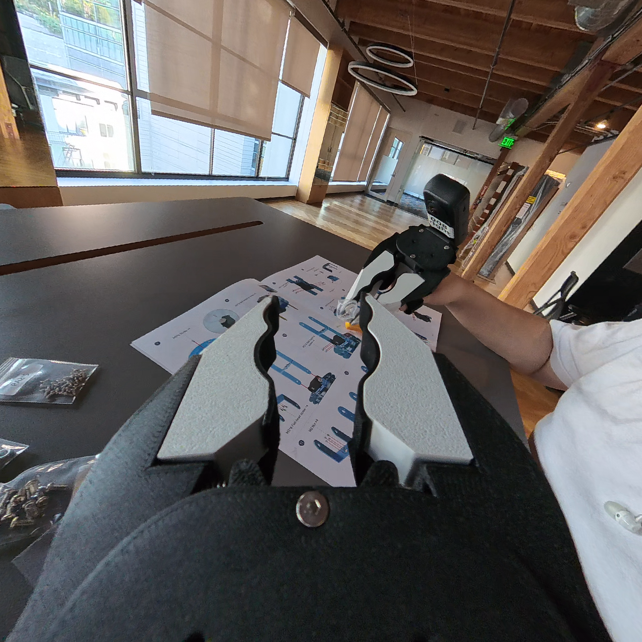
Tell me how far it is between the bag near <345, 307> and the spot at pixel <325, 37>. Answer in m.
6.452 m
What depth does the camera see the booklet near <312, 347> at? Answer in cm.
32.5 cm
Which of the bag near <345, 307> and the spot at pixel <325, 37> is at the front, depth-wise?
the bag near <345, 307>
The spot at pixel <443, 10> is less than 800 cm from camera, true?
yes
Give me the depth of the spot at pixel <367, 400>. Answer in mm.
76 mm
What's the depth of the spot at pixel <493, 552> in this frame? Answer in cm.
4.5 cm
